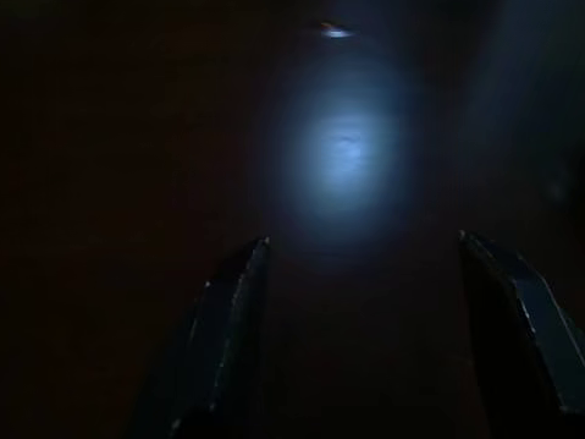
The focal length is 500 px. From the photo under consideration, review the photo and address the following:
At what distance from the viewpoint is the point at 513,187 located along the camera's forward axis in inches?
8.51

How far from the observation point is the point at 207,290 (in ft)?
0.285

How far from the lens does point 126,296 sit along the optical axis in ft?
0.561

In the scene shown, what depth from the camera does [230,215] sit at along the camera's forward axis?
0.197m

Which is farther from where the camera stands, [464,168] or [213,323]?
[464,168]

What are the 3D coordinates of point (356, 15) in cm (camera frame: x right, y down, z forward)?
(4.2, -13.5, 31.9)

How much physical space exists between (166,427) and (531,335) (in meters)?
0.053

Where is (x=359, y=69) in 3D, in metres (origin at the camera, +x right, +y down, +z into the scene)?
(0.038, -0.085, 0.275)

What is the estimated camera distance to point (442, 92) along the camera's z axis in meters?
0.264

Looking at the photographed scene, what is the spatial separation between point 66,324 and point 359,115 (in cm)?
15.8

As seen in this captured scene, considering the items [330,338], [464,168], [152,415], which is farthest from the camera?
[464,168]

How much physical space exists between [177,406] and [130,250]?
12.4 cm

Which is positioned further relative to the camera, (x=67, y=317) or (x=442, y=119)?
(x=442, y=119)

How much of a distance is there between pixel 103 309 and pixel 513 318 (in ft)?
0.434

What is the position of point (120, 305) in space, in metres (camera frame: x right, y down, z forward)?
(-0.056, 0.028, 0.169)

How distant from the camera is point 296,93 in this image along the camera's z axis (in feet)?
0.837

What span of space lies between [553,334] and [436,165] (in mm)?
159

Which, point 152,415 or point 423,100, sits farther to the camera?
point 423,100

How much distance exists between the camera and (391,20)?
317mm

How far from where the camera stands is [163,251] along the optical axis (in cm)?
18.4

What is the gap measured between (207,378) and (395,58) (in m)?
0.256

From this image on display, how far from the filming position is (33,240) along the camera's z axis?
0.611ft

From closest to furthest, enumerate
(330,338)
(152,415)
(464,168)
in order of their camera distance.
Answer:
(152,415), (330,338), (464,168)
